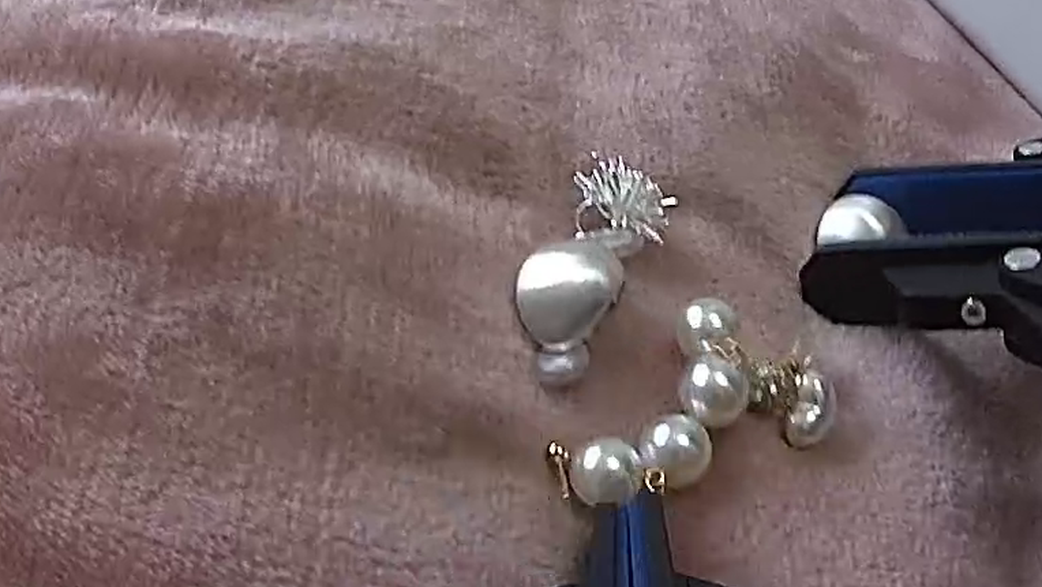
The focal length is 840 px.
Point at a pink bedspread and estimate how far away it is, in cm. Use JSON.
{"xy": [49, 129], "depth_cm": 11.4}
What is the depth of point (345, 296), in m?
0.12
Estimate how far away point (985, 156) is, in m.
0.22
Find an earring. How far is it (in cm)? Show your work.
Location: (572, 283)
Opposite edges: (540, 247), (619, 293)
Size in pixels = √((619 − 540)² + (293 − 247)²) = 91 px
Actual size ≈ 1.6 cm
Depth = focal length × actual size ÷ size in pixels = 840 × 1.6 ÷ 91 = 14.8 cm
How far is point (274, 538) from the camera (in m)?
0.10
